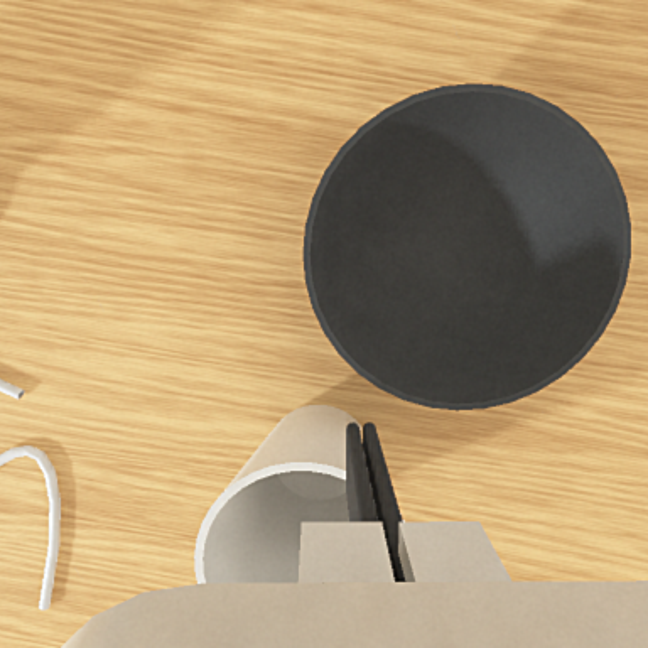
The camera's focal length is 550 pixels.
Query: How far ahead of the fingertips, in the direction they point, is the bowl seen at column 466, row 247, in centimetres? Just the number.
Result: 11.6
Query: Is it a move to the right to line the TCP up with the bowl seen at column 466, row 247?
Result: yes
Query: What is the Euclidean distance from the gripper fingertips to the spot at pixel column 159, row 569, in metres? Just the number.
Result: 0.203
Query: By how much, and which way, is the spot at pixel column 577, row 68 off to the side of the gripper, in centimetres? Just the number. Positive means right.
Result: 10.8
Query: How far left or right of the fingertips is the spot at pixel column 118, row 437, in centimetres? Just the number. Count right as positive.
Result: -12.0
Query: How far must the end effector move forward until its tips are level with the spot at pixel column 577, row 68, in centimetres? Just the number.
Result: 11.9
